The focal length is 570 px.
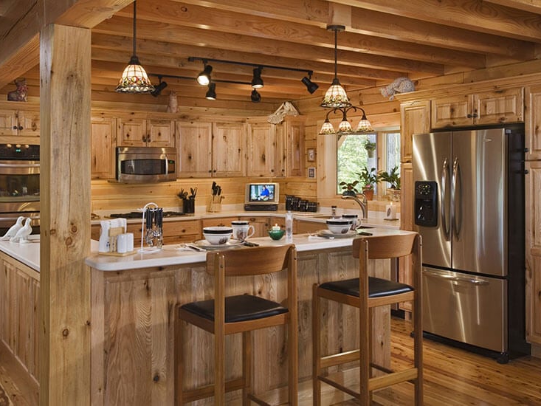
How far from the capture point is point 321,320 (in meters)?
3.77

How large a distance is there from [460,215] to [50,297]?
10.6 ft

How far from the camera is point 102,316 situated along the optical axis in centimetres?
303

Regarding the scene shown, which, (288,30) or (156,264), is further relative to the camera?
(288,30)

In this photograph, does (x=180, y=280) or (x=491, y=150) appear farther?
(x=491, y=150)

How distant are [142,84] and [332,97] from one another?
1.28 m

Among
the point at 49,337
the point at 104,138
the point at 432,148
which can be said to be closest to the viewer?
the point at 49,337

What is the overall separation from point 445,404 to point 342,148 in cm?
393

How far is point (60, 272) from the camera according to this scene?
2.97 meters

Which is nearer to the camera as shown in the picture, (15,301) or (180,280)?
(180,280)

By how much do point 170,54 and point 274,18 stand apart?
121 centimetres

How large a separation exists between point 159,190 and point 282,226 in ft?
5.29

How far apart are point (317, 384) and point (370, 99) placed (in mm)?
3900

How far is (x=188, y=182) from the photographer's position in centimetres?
729

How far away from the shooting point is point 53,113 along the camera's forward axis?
115 inches

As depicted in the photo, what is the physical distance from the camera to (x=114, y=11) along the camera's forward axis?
2709 mm

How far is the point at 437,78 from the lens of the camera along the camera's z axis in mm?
5757

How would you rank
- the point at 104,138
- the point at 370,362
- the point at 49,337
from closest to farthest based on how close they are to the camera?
the point at 49,337 → the point at 370,362 → the point at 104,138

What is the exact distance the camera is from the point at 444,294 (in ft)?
15.8

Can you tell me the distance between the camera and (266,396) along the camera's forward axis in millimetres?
3490

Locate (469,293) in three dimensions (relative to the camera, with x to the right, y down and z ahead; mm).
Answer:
(1628, 739, 4620)

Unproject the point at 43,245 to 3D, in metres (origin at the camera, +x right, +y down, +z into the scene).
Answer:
(-1.22, 0.23, 3.06)

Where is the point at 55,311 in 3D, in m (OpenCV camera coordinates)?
(-1.11, 0.56, 2.95)
